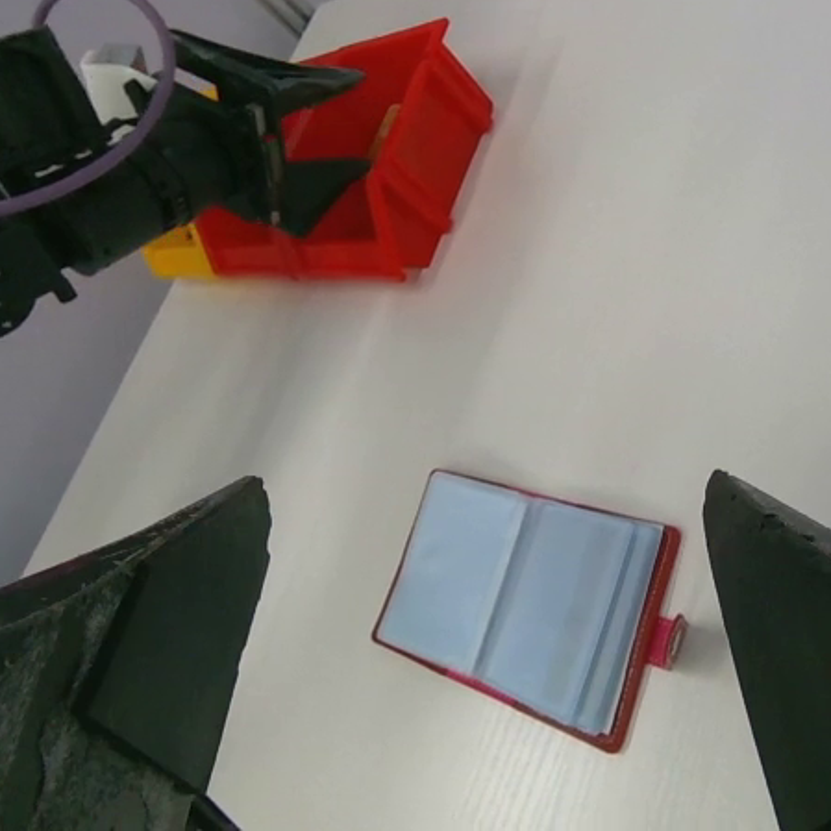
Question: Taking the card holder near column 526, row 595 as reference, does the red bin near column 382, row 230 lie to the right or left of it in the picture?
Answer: left

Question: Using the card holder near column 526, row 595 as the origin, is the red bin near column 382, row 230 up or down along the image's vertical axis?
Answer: up

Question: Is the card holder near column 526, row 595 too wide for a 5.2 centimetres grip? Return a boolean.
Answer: true

